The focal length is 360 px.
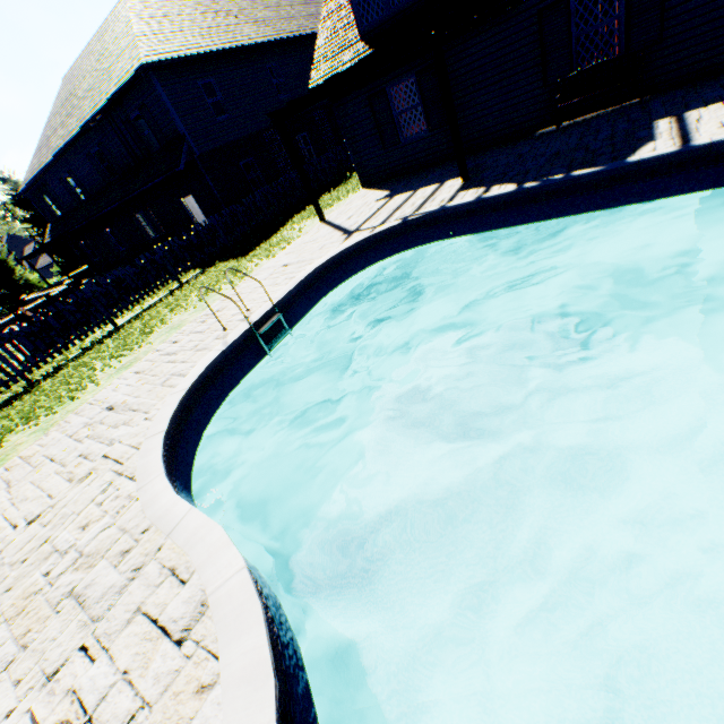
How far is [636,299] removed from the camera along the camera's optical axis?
7.10 m

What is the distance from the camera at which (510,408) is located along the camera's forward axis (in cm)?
616

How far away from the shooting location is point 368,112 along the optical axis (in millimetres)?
12008

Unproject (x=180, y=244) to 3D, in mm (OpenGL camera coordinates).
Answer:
(-6528, 4210, -13016)

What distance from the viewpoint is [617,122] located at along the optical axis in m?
8.04

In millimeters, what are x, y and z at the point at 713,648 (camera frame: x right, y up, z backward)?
(3131, -2556, -3227)

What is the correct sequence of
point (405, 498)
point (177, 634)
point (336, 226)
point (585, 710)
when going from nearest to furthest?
1. point (177, 634)
2. point (585, 710)
3. point (405, 498)
4. point (336, 226)

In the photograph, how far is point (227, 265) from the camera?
12086 millimetres

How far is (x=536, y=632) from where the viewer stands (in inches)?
148

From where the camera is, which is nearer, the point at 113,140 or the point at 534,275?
the point at 534,275

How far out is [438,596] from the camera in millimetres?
4367

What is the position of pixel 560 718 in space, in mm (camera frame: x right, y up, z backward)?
(1779, -3199, -3244)

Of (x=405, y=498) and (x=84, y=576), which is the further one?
(x=405, y=498)

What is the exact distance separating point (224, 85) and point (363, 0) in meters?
9.86

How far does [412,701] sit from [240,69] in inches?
959

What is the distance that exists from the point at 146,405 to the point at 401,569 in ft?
14.9

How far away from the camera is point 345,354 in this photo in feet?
29.6

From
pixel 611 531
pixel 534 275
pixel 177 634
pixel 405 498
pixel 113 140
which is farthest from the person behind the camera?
pixel 113 140

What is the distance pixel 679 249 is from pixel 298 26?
2607 cm

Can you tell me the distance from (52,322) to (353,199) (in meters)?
9.94

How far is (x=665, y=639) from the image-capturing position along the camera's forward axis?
3.38 m

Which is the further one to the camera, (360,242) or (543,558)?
(360,242)

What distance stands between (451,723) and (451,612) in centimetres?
93
